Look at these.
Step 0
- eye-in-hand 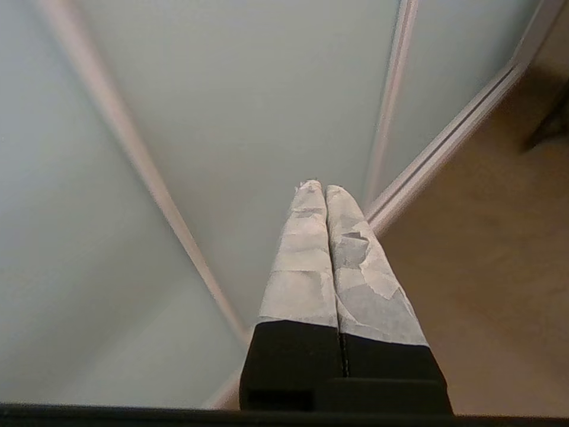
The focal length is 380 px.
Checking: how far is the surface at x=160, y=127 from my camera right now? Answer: 32.5 cm
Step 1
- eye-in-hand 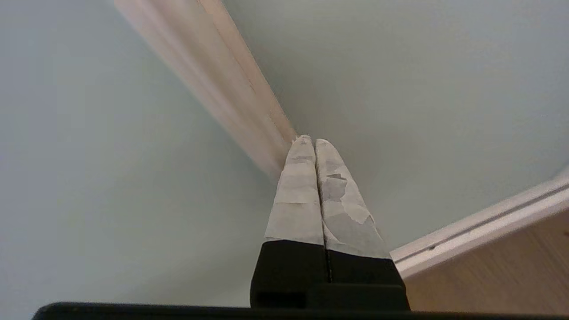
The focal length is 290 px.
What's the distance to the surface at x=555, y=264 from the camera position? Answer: 63.0 cm
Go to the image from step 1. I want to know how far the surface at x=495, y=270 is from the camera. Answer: 64.8 cm
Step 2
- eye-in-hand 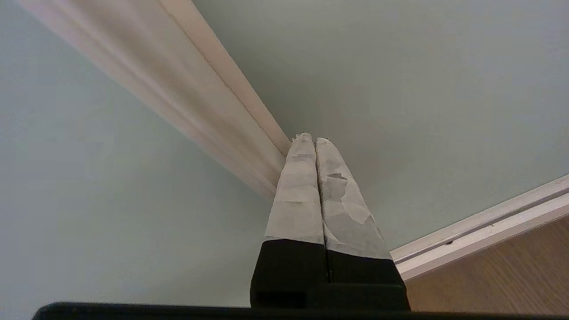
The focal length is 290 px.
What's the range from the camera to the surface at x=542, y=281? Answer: 55.7 cm
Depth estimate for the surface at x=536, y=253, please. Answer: 58.2 cm
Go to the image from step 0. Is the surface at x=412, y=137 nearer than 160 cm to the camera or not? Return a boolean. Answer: true
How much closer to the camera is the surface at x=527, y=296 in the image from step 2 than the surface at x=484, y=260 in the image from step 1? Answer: 11.2 cm
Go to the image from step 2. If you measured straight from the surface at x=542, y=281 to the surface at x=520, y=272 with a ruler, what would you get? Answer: 3.5 cm
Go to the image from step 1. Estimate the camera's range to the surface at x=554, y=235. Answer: 65.6 cm
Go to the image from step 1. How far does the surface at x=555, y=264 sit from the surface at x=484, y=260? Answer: 13.8 cm
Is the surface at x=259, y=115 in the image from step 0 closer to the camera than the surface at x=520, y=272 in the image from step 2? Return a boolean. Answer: true
